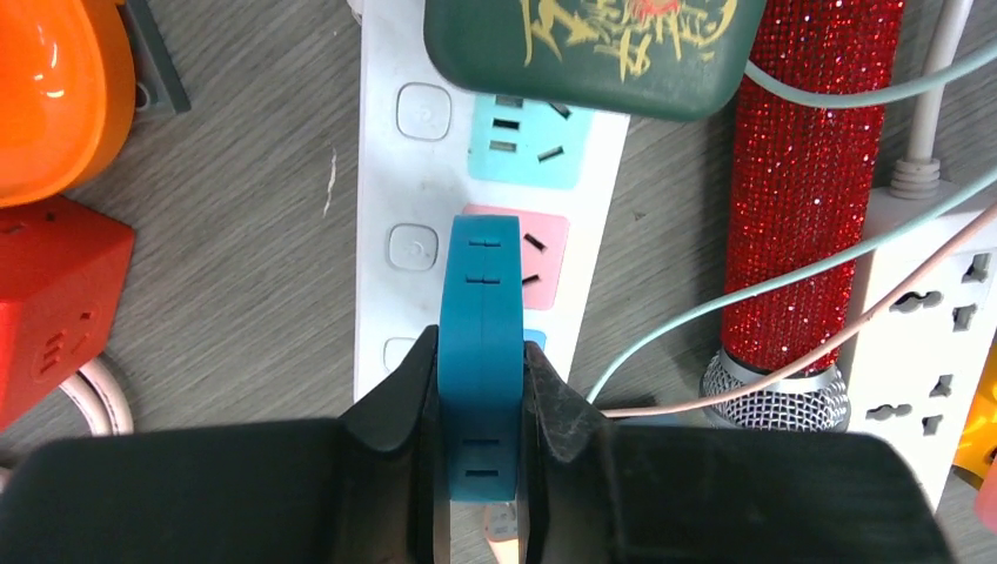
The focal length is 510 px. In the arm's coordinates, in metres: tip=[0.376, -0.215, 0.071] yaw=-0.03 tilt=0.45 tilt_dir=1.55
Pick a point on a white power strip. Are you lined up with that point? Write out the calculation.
White power strip: at (416, 188)
Going straight down, the gripper lands at: (487, 345)
Gap right in the picture ≈ -0.021 m
Gap up in the picture ≈ 0.040 m
Picture right, in the arm's axes = (cos(yaw), sin(yaw)) = (cos(-0.03), sin(-0.03)) = (1.000, -0.030)
Picture up, in the arm's axes = (-sin(yaw), cos(yaw)) = (0.030, 1.000)
Move = gap right × picture right + gap up × picture up = -0.021 × (1.000, -0.030) + 0.040 × (0.030, 1.000) = (-0.020, 0.041) m
Goal = tip + move = (0.376, -0.215) + (-0.020, 0.041) = (0.356, -0.174) m
Distance to move = √((-0.020)² + 0.041²) = 0.046 m
Lined up (within 0.02 m)? 0.046 ≥ 0.02, so no
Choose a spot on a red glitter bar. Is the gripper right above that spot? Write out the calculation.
Red glitter bar: at (825, 44)
Going straight down, the gripper lands at: (487, 345)
Gap right in the picture ≈ 0.091 m
Gap up in the picture ≈ 0.082 m
Picture right, in the arm's axes = (cos(yaw), sin(yaw)) = (cos(-0.03), sin(-0.03)) = (1.000, -0.030)
Picture up, in the arm's axes = (-sin(yaw), cos(yaw)) = (0.030, 1.000)
Move = gap right × picture right + gap up × picture up = 0.091 × (1.000, -0.030) + 0.082 × (0.030, 1.000) = (0.093, 0.079) m
Goal = tip + move = (0.376, -0.215) + (0.093, 0.079) = (0.469, -0.136) m
Distance to move = √(0.093² + 0.079²) = 0.122 m
Lined up (within 0.02 m)? 0.122 ≥ 0.02, so no
